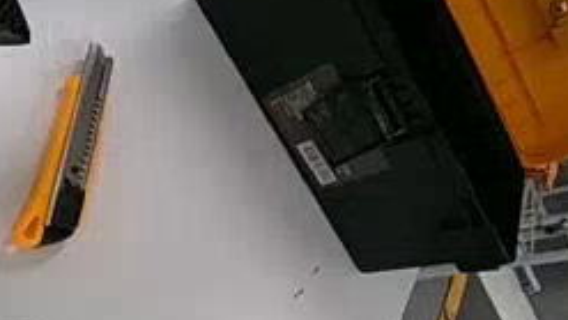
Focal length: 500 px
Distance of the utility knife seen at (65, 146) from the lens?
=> 30.6 cm
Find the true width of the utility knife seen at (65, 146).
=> 2.9 cm
